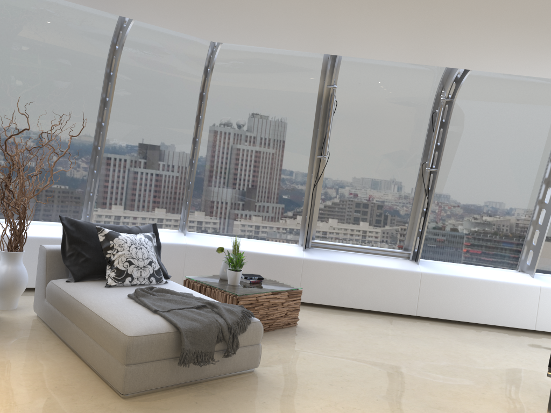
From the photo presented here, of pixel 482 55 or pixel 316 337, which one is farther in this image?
pixel 316 337

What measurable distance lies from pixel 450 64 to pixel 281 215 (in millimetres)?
2938

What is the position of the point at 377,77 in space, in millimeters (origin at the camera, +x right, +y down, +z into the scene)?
(1257, -1595, 5882)

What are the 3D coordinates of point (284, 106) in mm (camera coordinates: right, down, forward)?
(115, -1288, 6159)

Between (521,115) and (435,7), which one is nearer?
(435,7)

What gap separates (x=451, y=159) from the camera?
625 centimetres

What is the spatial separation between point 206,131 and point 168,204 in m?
1.13

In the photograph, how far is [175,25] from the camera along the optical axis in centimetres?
451

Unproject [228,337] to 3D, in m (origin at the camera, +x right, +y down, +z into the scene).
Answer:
(-0.34, 0.95, 3.47)

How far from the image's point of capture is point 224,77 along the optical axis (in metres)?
6.07

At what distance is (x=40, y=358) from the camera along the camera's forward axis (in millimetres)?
3578

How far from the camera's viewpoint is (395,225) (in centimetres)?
657

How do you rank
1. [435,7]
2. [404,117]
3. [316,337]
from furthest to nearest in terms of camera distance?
1. [404,117]
2. [316,337]
3. [435,7]

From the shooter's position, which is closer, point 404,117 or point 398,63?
point 398,63

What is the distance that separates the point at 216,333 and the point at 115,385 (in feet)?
2.42

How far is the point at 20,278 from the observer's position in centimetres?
463

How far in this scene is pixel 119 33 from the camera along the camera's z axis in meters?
5.30

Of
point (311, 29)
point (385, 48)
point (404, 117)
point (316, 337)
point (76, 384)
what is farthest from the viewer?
point (404, 117)

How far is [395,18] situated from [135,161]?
3.71 m

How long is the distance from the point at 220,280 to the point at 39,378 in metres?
2.20

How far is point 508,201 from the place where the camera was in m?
6.38

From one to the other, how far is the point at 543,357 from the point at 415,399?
94.4 inches

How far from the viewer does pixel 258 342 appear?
3778 mm
